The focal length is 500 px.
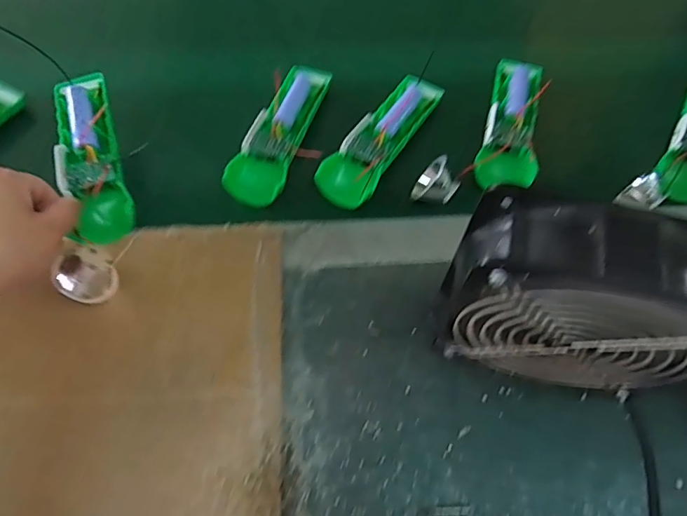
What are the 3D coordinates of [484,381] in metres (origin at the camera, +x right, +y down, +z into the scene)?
(0.101, 0.088, 0.361)

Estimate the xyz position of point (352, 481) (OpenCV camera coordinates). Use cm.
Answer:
(0.6, 14.7, 33.1)

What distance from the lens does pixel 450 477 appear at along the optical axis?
13.06 inches

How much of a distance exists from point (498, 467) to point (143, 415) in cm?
24.2

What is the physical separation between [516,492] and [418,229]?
0.21 m

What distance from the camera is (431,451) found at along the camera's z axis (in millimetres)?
340

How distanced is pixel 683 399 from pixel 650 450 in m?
0.04

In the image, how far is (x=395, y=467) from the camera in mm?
335

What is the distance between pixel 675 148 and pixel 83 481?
51.1cm

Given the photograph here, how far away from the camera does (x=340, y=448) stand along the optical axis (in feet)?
1.12

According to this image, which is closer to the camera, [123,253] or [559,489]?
[559,489]

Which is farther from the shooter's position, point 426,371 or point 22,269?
point 426,371

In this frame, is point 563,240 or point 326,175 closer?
point 563,240

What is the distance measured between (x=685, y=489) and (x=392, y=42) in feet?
1.73

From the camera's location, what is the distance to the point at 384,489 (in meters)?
0.33

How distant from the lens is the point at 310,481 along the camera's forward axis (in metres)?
0.33

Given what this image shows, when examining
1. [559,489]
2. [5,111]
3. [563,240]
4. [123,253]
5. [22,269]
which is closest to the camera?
[563,240]

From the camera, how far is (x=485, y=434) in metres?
0.34

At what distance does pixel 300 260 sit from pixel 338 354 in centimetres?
7.9

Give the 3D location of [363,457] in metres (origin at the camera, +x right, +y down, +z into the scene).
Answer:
(0.013, 0.134, 0.338)

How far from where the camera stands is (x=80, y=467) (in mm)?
328

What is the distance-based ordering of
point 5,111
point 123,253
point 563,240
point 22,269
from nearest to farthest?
1. point 563,240
2. point 22,269
3. point 123,253
4. point 5,111

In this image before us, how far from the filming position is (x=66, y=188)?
0.37 m
